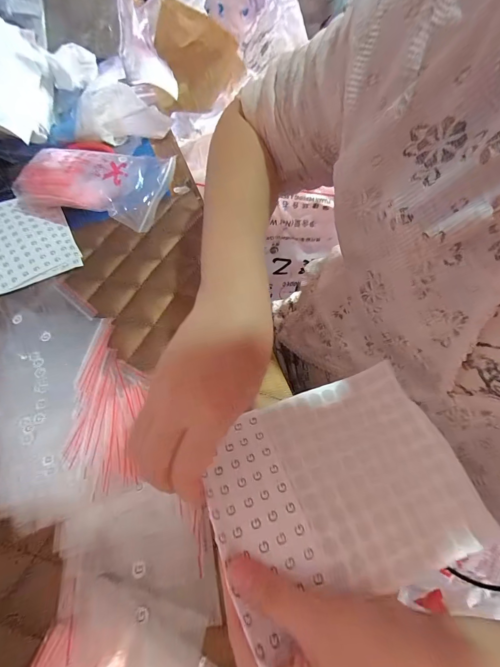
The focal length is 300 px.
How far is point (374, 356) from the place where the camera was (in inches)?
11.27

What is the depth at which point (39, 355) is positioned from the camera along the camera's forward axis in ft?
0.934

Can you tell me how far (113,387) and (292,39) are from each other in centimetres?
159.9

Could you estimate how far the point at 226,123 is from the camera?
0.847 ft

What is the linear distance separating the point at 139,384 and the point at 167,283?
0.114m

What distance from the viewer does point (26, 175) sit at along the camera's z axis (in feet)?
1.097

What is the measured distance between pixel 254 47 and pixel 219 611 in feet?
5.064

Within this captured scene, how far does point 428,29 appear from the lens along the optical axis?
0.445ft

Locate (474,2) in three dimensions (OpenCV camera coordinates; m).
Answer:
(0.095, -0.141, 0.126)

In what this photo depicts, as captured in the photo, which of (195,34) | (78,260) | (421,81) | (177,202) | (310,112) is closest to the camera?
(421,81)

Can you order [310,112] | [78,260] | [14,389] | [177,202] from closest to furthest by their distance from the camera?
[310,112]
[14,389]
[78,260]
[177,202]

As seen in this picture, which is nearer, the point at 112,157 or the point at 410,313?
the point at 410,313

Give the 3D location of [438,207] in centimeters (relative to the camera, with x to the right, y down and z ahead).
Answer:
(10.1, -6.8, 16.1)

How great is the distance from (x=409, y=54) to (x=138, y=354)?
0.933 ft

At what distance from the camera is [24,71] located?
0.367 metres

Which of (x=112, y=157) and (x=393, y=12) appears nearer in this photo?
(x=393, y=12)

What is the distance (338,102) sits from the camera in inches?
7.19

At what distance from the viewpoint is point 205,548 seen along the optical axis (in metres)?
0.224

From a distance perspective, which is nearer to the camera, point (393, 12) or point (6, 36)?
point (393, 12)

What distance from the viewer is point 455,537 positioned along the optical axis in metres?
0.190

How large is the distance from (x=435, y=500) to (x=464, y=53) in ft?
0.802

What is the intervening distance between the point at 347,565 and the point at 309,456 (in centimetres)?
6.0

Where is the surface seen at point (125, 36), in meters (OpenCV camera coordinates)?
(-0.180, -0.428, 0.413)
